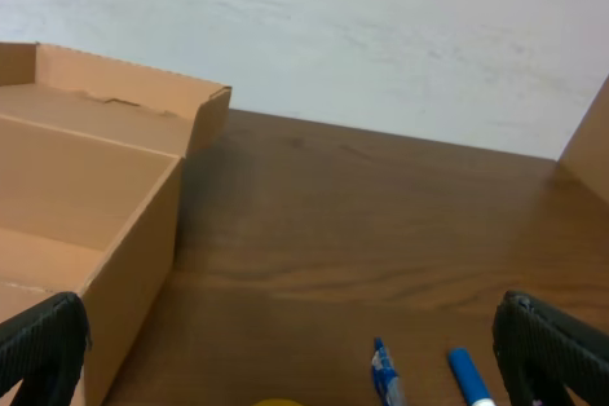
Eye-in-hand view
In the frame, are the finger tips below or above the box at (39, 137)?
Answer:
below
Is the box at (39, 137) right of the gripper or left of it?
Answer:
left
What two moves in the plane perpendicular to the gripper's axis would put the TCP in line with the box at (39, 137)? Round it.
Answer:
left 7 inches, down 1 inch
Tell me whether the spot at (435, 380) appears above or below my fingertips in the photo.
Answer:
below
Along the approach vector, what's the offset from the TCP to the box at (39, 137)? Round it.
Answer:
8 inches
